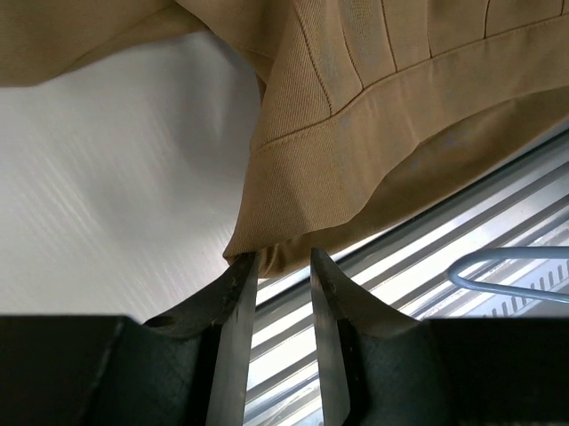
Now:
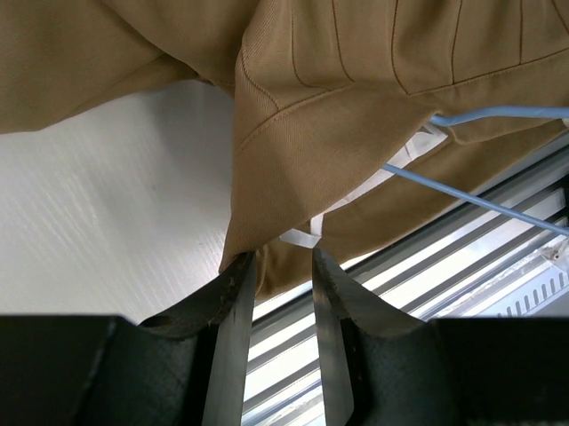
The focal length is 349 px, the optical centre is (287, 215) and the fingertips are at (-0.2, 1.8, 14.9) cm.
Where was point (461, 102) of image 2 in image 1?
[490, 59]
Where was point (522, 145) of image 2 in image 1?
[562, 107]
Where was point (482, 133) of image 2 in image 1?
[509, 94]
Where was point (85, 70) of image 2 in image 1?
[87, 14]
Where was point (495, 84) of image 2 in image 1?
[530, 38]
